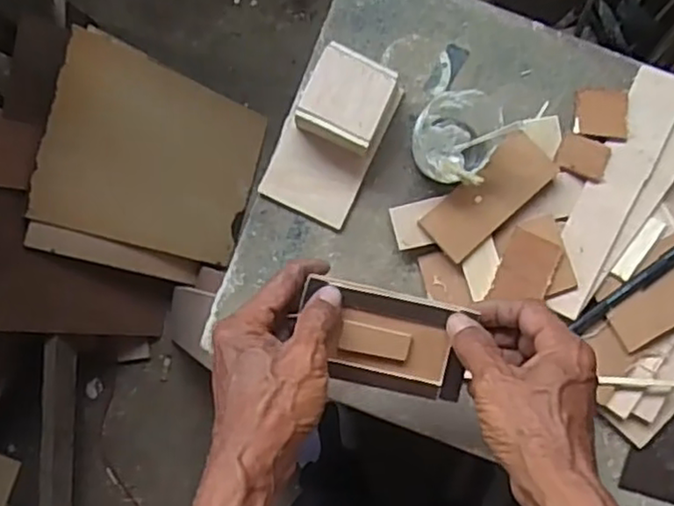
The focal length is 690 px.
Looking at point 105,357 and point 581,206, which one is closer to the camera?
point 581,206

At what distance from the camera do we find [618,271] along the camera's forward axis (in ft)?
1.746

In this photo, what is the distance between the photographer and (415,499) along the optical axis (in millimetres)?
1026

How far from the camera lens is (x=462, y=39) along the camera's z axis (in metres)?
0.560

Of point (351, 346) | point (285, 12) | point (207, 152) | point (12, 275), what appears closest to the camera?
point (351, 346)

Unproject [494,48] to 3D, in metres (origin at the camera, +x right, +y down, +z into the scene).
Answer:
(0.128, -0.166, 0.560)

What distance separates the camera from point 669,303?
0.530 m

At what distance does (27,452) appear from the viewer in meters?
1.103

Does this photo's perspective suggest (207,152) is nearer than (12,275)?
No

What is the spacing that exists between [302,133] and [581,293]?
0.821 ft

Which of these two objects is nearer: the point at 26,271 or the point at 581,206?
the point at 581,206

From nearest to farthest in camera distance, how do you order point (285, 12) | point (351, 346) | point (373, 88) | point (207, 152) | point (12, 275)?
point (351, 346), point (373, 88), point (12, 275), point (207, 152), point (285, 12)

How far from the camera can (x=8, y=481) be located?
95.5cm

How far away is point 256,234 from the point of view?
0.552m

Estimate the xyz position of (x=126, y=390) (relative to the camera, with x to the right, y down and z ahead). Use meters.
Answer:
(-0.341, 0.223, 1.116)

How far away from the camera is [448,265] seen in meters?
0.542

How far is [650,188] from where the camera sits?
1.769 ft

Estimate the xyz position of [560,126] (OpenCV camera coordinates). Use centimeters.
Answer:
(18.1, -10.3, 55.8)

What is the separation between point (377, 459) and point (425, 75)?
26.32 inches

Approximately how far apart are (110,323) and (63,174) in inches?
9.16

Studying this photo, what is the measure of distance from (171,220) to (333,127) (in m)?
0.573

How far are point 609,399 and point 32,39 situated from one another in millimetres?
773

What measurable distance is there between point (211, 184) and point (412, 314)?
2.190 ft
